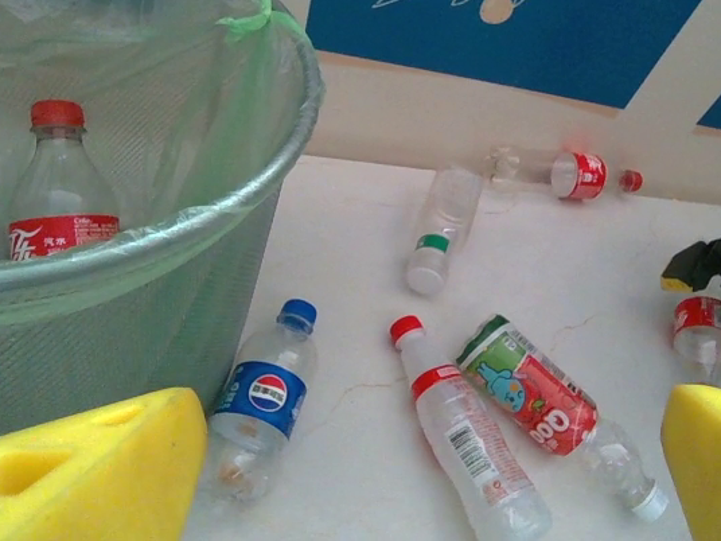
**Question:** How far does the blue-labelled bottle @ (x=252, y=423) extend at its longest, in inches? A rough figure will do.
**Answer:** Around 6 in.

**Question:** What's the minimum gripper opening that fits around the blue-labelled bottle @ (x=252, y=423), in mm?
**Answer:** Around 56 mm.

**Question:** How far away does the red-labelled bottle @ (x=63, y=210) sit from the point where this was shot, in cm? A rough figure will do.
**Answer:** Around 34 cm.

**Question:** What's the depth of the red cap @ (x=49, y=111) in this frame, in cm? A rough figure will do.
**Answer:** Around 35 cm.

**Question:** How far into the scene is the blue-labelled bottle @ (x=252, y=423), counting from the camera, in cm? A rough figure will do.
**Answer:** Around 36 cm.

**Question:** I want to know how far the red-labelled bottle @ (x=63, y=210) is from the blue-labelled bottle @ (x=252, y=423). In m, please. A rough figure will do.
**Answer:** Around 0.19 m.

